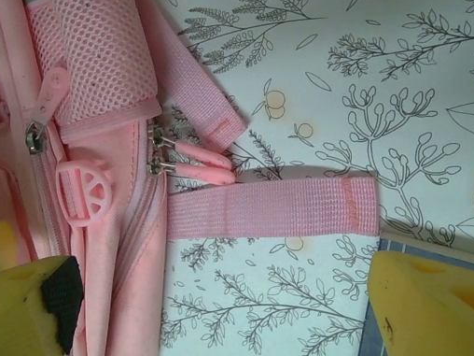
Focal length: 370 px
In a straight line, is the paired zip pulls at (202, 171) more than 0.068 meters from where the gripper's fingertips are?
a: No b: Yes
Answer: b
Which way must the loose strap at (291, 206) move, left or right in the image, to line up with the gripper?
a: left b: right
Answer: a
